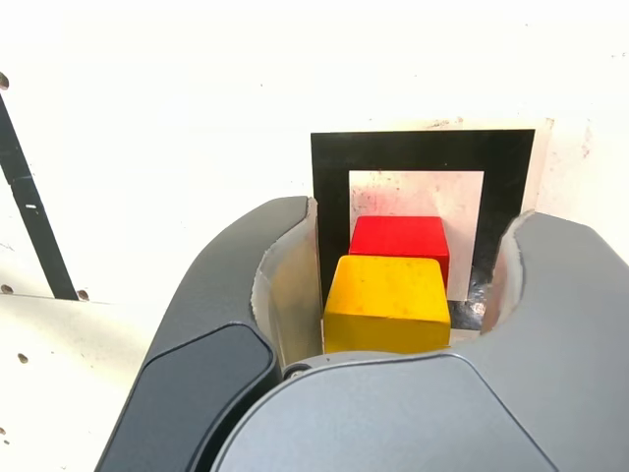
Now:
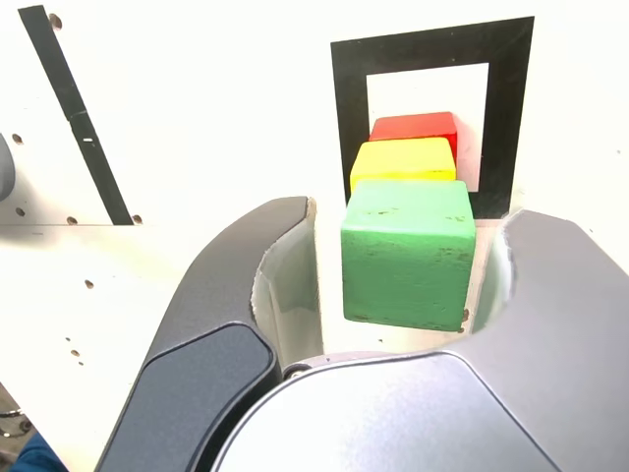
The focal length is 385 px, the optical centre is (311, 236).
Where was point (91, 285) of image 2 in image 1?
[26, 360]
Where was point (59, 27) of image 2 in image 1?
[6, 86]
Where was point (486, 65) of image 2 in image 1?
[480, 173]
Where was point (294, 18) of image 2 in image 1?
[271, 104]
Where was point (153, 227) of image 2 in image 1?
[101, 304]
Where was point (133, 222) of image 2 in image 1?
[77, 297]
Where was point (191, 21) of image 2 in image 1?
[155, 95]
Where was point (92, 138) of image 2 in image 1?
[36, 205]
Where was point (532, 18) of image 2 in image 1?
[532, 131]
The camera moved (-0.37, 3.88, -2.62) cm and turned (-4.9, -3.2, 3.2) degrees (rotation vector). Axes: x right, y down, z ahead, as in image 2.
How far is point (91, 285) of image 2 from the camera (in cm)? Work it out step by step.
In image 1: (26, 360)
Lens distortion: small
Corrected for the turn = (26, 360) rotated by (4.9, 3.2, -3.2) degrees = (70, 335)
Parallax in y = 335 - 285 = 50 px
Pixels from centre = 335 - 236 = 99 px
Depth = (focal length · move down - pixels from centre · move ahead) / parallax = (385 · 3.88 - 99 · (-2.62)) / 50 = (1493.8 - (-259.38)) / 50 = 1753.18 / 50 = 35.1 cm
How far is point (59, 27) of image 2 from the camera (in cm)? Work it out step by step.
In image 1: (6, 86)
Lens distortion: small
Corrected for the turn = (6, 86) rotated by (4.9, 3.2, -3.2) degrees = (21, 71)
Parallax in y = 71 - 27 = 44 px
Pixels from centre = 71 - 236 = -165 px
Depth = (focal length · move down - pixels from centre · move ahead) / parallax = (385 · 3.88 - (-165) · (-2.62)) / 44 = (1493.8 - 432.3) / 44 = 1061.5 / 44 = 24.1 cm
